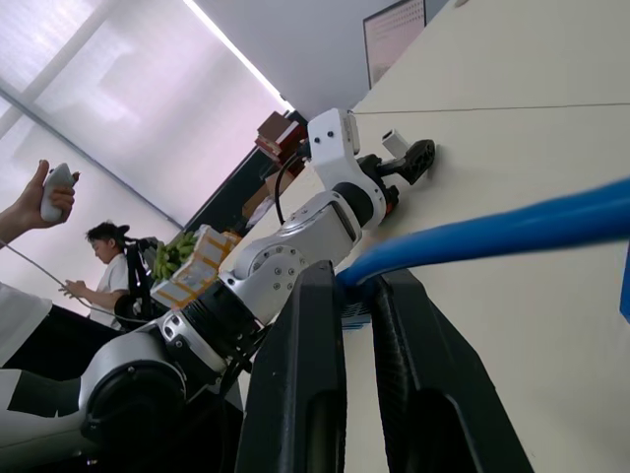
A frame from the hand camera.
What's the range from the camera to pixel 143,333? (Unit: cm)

Close to 29.6 cm.

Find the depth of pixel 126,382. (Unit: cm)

Maybe 25.1 cm.

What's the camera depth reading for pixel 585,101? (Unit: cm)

Depth: 28.7 cm.

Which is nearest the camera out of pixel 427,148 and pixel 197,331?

Looks like pixel 197,331.

